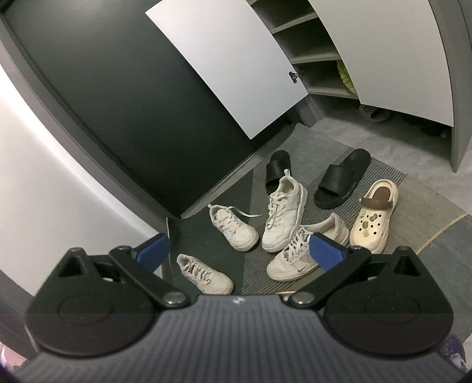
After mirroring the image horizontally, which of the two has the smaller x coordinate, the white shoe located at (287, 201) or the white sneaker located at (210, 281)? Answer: The white shoe.
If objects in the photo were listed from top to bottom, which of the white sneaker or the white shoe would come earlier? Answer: The white shoe.
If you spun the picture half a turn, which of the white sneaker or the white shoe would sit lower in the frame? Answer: The white shoe.
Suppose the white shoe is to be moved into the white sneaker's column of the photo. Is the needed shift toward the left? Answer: Yes.
